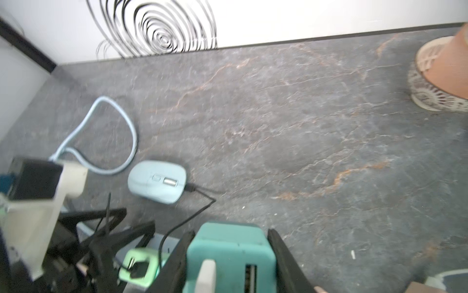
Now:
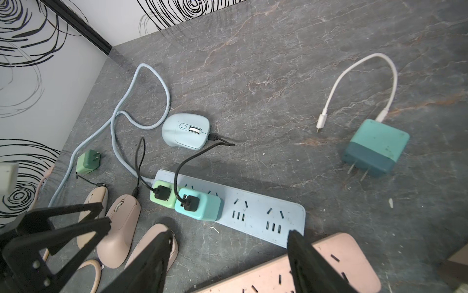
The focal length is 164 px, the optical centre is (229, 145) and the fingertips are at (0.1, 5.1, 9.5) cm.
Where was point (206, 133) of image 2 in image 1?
[183, 185]
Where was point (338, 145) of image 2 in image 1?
[308, 200]
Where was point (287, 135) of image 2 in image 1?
[264, 189]
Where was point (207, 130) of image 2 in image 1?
[183, 181]
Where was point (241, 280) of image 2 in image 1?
out of view
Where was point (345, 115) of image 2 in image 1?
[311, 171]
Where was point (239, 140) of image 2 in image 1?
[218, 191]
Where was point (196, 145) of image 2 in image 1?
[171, 199]
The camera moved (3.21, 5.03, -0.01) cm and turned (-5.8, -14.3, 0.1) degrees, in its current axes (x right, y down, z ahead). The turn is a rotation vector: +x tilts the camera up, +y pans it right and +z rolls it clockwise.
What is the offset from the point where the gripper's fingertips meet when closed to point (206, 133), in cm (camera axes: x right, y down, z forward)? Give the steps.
Match in image 1: (183, 185)
Lens distortion: small, but non-square pixels can throw off triangulation
Estimated depth ~ 27.5 cm
Right of the camera = (x - centre x) * depth / focal length = (206 - 229) * 27.5 / 164 = -3.9 cm
Down from the camera = (y - centre y) * depth / focal length = (133 - 145) * 27.5 / 164 = -2.0 cm
Offset = (right, down, depth) - fingertips = (-3.9, -2.0, 27.5) - (0.1, 5.1, 9.5) = (-4.0, -7.1, 18.0) cm
If I closed now, would that point be between the fingertips? no
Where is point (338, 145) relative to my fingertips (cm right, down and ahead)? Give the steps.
Match in image 1: (308, 200)
Lens distortion: small, but non-square pixels can throw off triangulation
Estimated depth ~ 20.7 cm
Right of the camera = (x - centre x) * depth / focal length = (338 - 229) * 20.7 / 164 = 13.8 cm
Down from the camera = (y - centre y) * depth / focal length = (145 - 145) * 20.7 / 164 = 0.0 cm
Offset = (right, down, depth) - fingertips = (13.8, 0.0, 20.7) - (0.1, 5.1, 9.5) = (13.7, -5.1, 11.2) cm
If I closed now, would that point be between the fingertips? no
